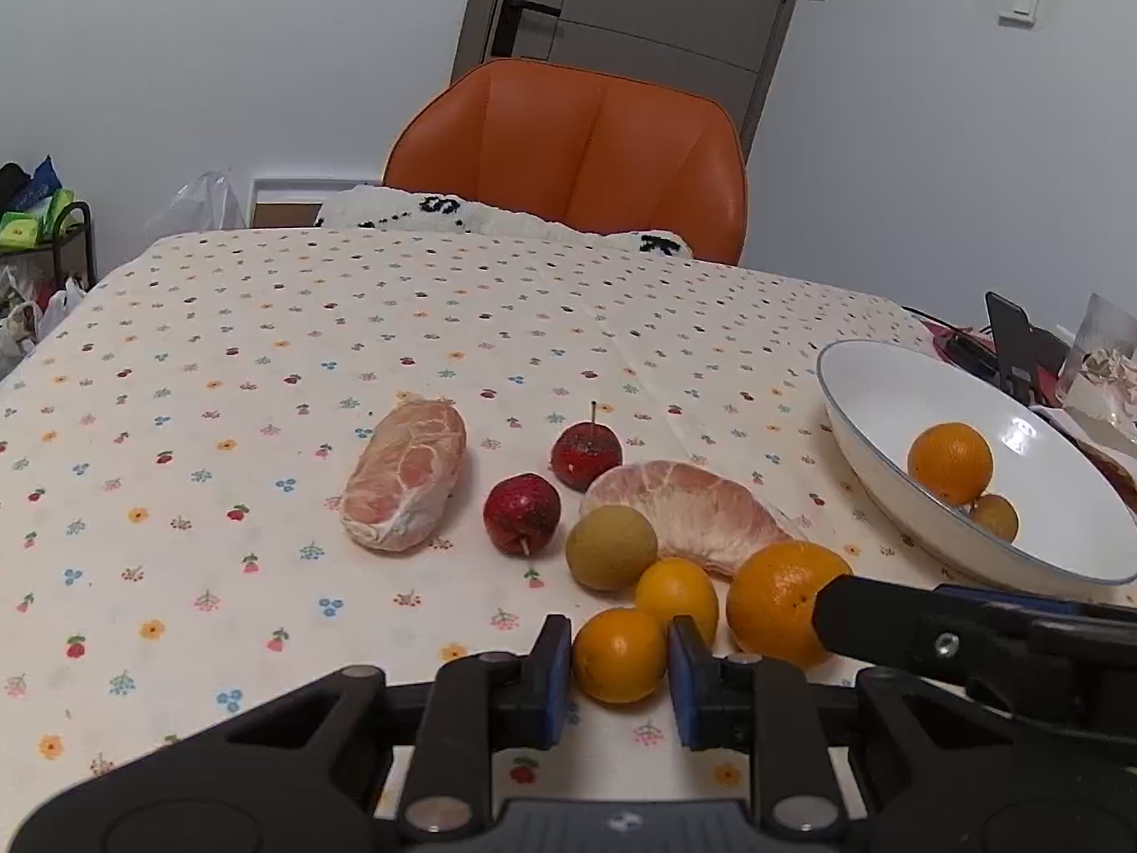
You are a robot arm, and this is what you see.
Moving leftward in the image from the red fruit at 524,510, is the gripper heading away from or toward the peeled pomelo segment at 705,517?
a: away from
b: toward
a
If the robot clears objects from left to right in the image, which does it pick first, the peeled pomelo segment or the red fruit at 524,510?
a: the red fruit
b: the peeled pomelo segment
a
